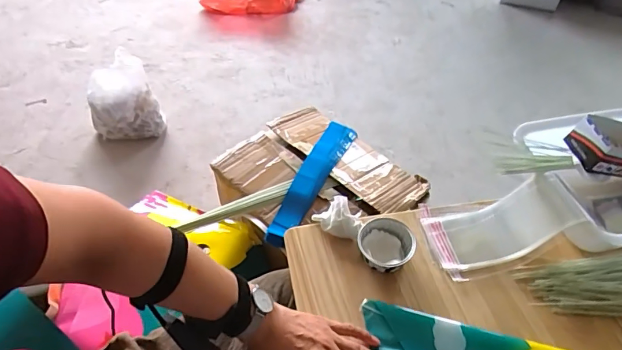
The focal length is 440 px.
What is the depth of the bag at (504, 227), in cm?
66.9
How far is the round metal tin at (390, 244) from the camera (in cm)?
65.4
